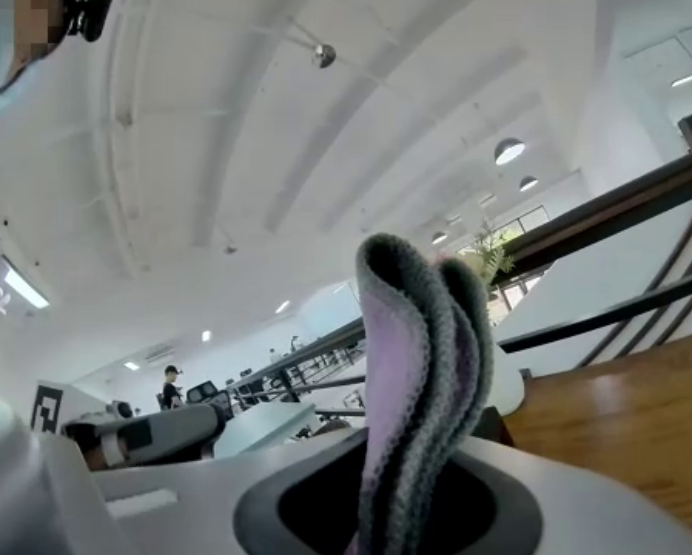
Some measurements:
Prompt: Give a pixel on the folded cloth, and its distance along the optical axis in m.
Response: x=423, y=390, 0.07 m

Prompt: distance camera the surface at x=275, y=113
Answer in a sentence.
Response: The surface at x=275, y=113 is at a depth of 2.96 m.

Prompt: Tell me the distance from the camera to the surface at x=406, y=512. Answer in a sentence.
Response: The surface at x=406, y=512 appears at a camera distance of 0.05 m.

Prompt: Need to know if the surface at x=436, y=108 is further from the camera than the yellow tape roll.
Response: No yellow tape roll in view, so I can't say.

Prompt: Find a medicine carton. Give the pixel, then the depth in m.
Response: I can't find the medicine carton in this picture.

